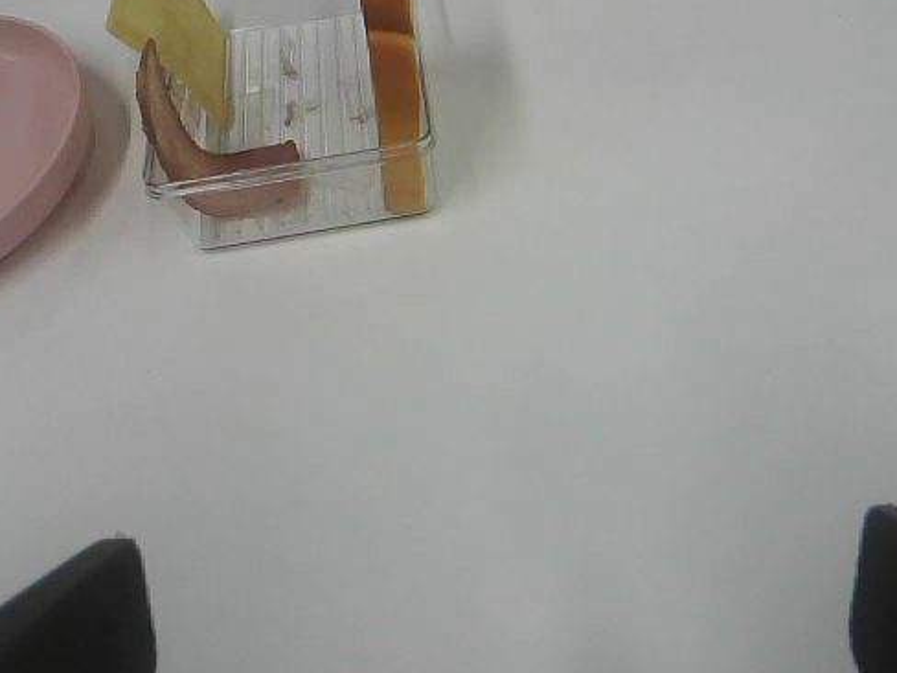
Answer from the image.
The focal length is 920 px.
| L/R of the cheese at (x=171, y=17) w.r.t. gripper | left |
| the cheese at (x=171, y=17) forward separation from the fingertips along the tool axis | 40.8 centimetres |
